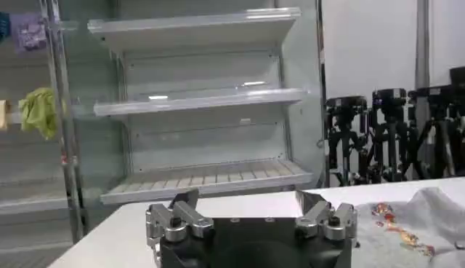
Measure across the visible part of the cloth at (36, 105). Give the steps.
Physical size ~ 16.5 cm
Edges: (35, 90), (40, 132)
Size in the image = sqrt((40 - 35)**2 + (132 - 90)**2) = 42 px
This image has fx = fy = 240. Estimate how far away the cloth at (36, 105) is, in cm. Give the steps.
Depth = focal length * physical size / size in the image = 240 * 16.5 / 42 = 94.3 cm
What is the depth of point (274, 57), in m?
1.424
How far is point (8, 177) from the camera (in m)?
1.310
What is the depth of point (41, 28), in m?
0.940
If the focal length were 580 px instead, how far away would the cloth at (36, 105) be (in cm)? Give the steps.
Depth = focal length * physical size / size in the image = 580 * 16.5 / 42 = 227.9 cm
